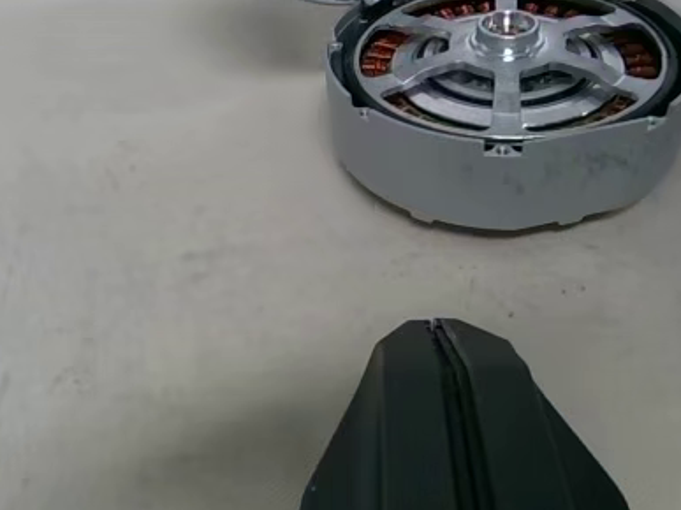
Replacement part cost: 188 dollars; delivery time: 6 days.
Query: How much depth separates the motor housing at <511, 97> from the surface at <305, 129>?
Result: 4.3 centimeters.
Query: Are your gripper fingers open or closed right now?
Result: Closed
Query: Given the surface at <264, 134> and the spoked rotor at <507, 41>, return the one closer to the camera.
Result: The spoked rotor at <507, 41>.
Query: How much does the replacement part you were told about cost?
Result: The replacement part costs 188 dollars.
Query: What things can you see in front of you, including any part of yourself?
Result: A round metal motor part with copper windings, a pale surface, and black gripper fingers
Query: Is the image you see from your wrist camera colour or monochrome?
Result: Colour
